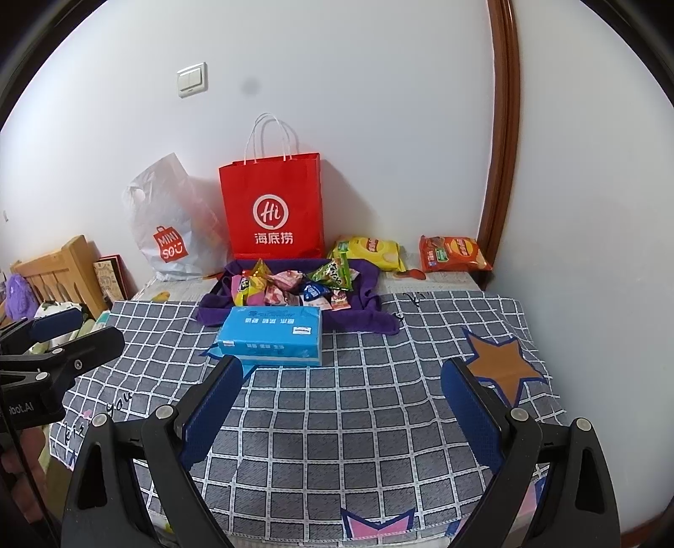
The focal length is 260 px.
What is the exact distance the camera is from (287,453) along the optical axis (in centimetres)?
26.2

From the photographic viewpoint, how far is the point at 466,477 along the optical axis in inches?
8.60

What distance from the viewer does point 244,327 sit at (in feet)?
1.223

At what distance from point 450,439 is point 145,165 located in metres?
0.946

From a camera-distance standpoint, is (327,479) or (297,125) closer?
(327,479)

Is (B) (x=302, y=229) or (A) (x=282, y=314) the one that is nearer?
(A) (x=282, y=314)

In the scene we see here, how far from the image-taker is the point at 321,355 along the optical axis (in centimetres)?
39.7

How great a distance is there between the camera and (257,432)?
0.277 metres

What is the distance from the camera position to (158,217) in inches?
19.22

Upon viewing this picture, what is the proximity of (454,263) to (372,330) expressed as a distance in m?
0.324

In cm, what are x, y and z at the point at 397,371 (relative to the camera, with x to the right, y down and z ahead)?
(8.2, 12.7, 37.4)

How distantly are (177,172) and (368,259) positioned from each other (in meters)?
0.512

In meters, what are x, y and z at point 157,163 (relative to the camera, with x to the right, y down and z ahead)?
(-0.407, -0.272, 0.417)

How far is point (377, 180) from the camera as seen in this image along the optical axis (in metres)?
0.617

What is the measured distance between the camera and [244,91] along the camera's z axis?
1.516 feet

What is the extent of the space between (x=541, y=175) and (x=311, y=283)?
57.1cm

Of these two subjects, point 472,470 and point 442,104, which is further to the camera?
point 442,104

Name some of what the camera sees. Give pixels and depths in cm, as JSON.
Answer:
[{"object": "red paper bag", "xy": [271, 210], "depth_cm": 55.4}, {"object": "yellow chip bag", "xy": [373, 251], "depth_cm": 63.8}, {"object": "orange chip bag", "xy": [455, 253], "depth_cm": 63.6}, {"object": "blue tissue box", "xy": [274, 335], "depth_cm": 36.3}, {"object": "purple cloth", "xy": [370, 322], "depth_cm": 44.4}, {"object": "white plastic bag", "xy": [168, 227], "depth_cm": 51.2}]
